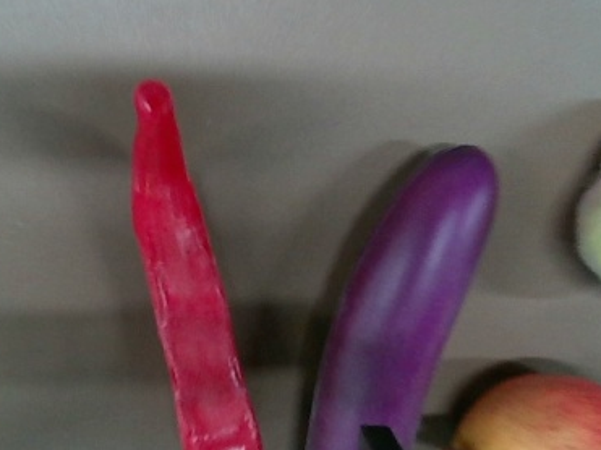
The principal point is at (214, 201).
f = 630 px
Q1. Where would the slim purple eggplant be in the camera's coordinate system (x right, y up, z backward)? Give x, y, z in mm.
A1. (64, -27, -205)

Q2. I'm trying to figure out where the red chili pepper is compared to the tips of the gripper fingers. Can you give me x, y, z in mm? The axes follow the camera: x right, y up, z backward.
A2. (12, -19, -64)

